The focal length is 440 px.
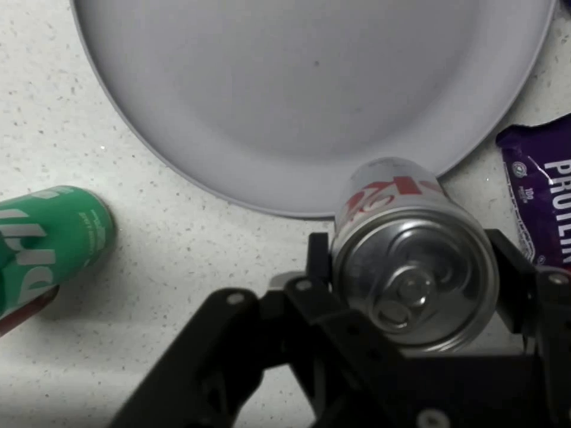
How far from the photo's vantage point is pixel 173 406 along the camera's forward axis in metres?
0.084

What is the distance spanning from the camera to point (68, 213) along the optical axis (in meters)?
0.268

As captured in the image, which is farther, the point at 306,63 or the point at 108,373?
the point at 108,373

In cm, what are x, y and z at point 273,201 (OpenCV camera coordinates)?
(-0.7, -0.8, 27.0)

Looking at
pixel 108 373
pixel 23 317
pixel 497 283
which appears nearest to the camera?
pixel 497 283

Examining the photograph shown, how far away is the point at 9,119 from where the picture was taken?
0.986ft

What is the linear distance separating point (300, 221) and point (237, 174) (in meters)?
0.050

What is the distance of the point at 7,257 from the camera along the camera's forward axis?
0.730ft

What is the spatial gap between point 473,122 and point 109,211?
240 millimetres

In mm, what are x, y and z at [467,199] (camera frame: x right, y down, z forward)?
(112, -9, 260)

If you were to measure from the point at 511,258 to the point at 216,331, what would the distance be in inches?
3.74

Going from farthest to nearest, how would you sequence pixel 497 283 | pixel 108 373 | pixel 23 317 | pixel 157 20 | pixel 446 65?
pixel 108 373, pixel 23 317, pixel 157 20, pixel 446 65, pixel 497 283

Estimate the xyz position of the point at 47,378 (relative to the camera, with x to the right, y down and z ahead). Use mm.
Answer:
(-181, 126, 352)

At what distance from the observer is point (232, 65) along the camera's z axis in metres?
0.262

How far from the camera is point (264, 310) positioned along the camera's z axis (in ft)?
0.398

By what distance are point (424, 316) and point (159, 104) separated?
0.677 feet

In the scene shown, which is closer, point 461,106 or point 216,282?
point 461,106

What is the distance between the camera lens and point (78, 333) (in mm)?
336

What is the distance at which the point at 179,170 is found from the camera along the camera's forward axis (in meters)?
0.269

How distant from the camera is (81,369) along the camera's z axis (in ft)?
1.128

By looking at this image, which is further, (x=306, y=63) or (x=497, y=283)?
(x=306, y=63)

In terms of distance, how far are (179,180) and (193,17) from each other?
9.9 centimetres

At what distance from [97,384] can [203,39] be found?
0.866 feet
